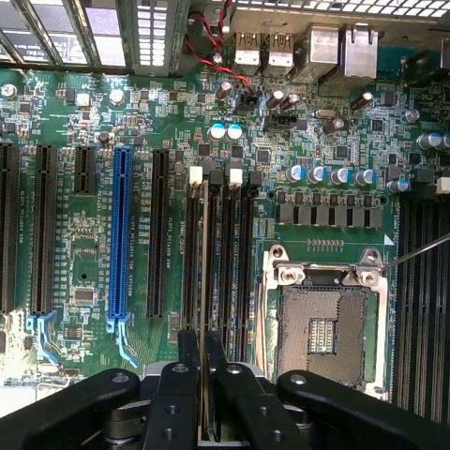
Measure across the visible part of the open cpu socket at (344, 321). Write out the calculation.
Actual span: about 6.7 cm
Edges: (272, 321), (385, 322)
Span in the image = sqrt((385 - 272)^2 + (322 - 321)^2) = 113 px
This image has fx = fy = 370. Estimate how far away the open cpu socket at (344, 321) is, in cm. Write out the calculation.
Distance from the camera = focal length * actual span / span in the image = 370 * 6.7 / 113 = 21.9 cm
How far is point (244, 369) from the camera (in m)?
0.11
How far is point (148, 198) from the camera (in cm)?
20.6
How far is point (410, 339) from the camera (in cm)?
21.3
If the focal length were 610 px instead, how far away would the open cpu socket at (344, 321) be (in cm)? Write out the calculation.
Distance from the camera = focal length * actual span / span in the image = 610 * 6.7 / 113 = 36.2 cm
